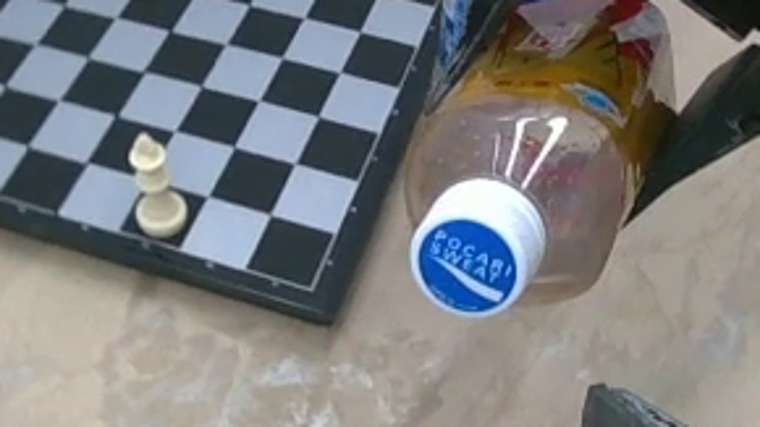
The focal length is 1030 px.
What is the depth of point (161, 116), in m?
0.567
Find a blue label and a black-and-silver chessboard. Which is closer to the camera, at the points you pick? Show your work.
Blue label: at (467, 268), depth ≈ 24.4 cm
Black-and-silver chessboard: at (271, 45), depth ≈ 59.7 cm
Depths: 24.4 < 59.7
Closer to the camera: blue label
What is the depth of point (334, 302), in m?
0.497
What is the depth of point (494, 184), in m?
0.251
